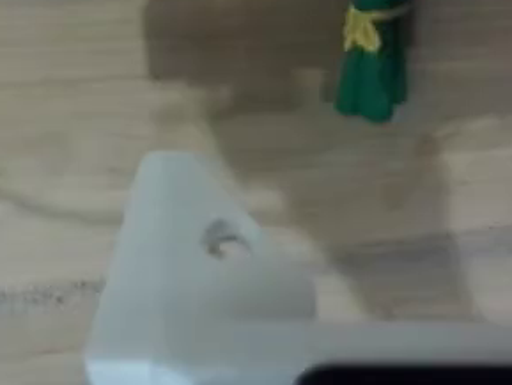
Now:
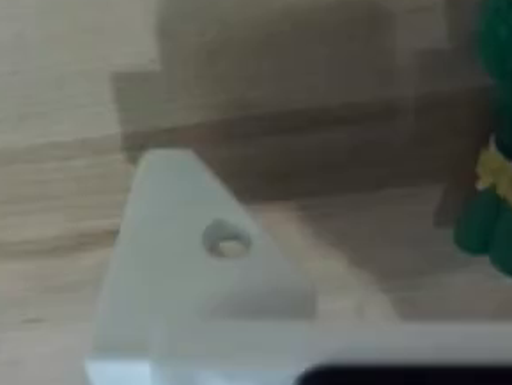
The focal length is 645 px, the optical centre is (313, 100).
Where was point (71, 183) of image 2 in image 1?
[36, 28]
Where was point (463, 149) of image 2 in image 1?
[335, 22]
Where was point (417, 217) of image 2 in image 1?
[305, 86]
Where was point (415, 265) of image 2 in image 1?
[308, 136]
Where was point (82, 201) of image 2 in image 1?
[43, 46]
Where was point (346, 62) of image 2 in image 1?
out of view
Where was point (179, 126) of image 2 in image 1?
out of view
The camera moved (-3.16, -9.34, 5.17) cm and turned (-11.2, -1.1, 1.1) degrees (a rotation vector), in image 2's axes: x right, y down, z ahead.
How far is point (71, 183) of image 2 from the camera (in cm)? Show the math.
Same point in image 1: (36, 28)
Lens distortion: small
Without the rotation = (36, 28) rotated by (11.2, 1.1, -1.1) degrees = (37, -98)
Shift in y = -98 - 183 = -281 px
Pixels from centre = -98 - 100 = -198 px
Depth = (focal length · move down - pixels from centre · move ahead) / shift = (645 · (-9.34) - (-198) · 5.17) / (-281) = (-6024.3 - (-1023.66)) / (-281) = -5000.64 / (-281) = 17.8 cm
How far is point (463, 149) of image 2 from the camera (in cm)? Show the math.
Same point in image 1: (335, 22)
Lens distortion: small
Without the rotation = (335, 22) rotated by (11.2, 1.1, -1.1) degrees = (346, -111)
Shift in y = -111 - 149 = -260 px
Pixels from centre = -111 - 100 = -211 px
Depth = (focal length · move down - pixels from centre · move ahead) / shift = (645 · (-9.34) - (-211) · 5.17) / (-260) = (-6024.3 - (-1090.87)) / (-260) = -4933.43 / (-260) = 19.0 cm
